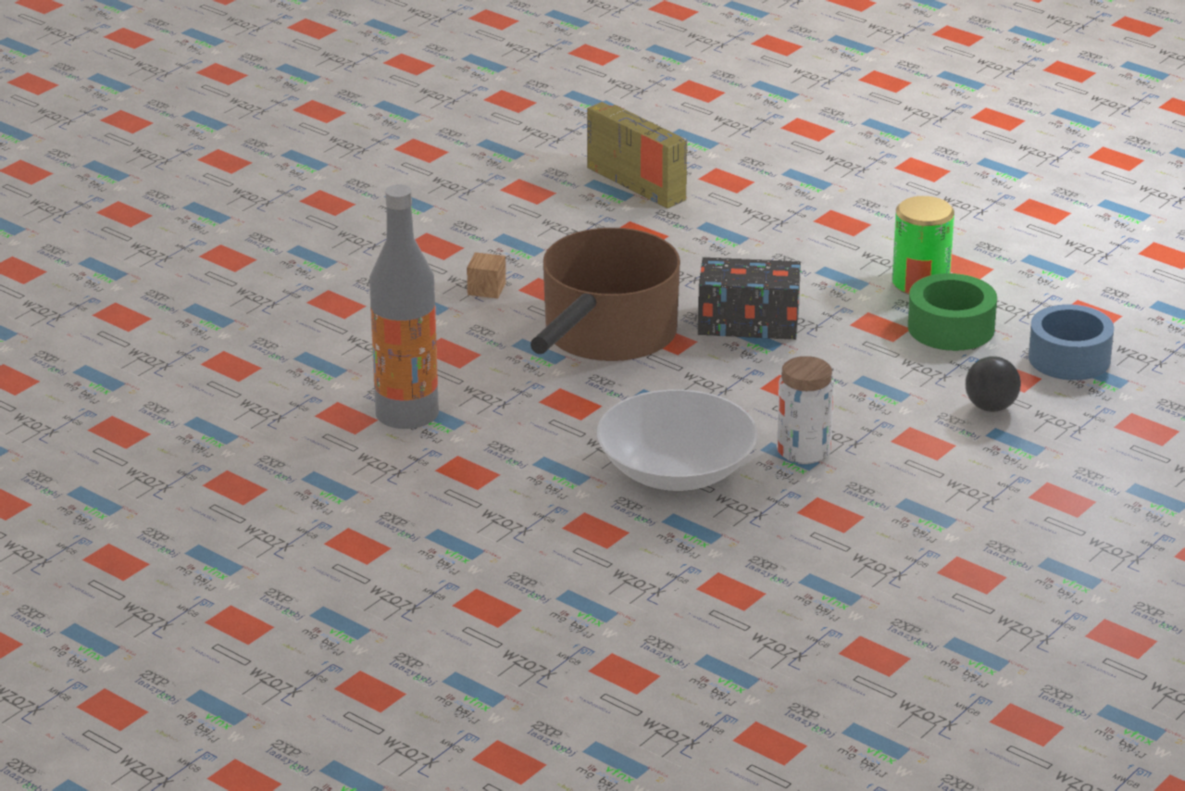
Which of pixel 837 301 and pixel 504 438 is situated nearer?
pixel 504 438

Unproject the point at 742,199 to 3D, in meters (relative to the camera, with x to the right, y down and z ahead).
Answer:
(0.200, -0.262, 4.277)

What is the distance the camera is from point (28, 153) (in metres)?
4.395

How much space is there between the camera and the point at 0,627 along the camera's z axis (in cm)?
346.3

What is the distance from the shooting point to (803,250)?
4160mm

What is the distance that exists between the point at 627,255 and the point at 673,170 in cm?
24.2

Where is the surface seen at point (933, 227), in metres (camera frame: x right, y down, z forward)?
(0.427, -0.210, 4.001)

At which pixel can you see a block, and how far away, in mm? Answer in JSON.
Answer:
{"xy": [486, 275], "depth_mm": 4042}

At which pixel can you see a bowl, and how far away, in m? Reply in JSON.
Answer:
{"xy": [677, 438], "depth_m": 3.765}

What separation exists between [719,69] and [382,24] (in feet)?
1.699

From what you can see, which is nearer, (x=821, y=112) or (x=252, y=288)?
(x=252, y=288)

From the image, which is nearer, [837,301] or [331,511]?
[331,511]

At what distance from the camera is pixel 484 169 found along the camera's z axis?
4350 mm

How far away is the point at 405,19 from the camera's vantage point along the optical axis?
15.589 ft

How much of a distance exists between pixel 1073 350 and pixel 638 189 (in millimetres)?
705

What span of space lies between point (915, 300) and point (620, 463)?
521 millimetres

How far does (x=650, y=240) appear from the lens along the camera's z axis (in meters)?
4.006

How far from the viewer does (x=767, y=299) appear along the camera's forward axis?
394.2cm

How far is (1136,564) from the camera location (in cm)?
355.8
